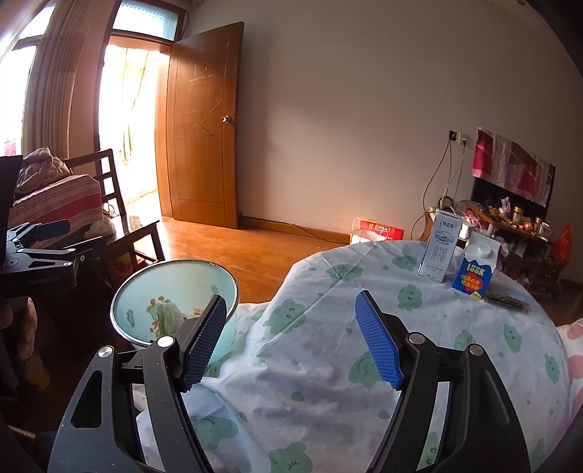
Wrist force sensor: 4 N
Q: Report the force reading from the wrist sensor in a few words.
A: 4 N
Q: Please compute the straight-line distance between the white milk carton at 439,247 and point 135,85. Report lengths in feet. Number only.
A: 13.9
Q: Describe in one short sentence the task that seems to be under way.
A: The robot seems to be getting ready to handle or tidy items on a table.
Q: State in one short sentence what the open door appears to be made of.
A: The door appears to be made of brown wood.
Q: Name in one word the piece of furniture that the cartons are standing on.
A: Table
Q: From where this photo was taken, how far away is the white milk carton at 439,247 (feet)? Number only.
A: 1.1
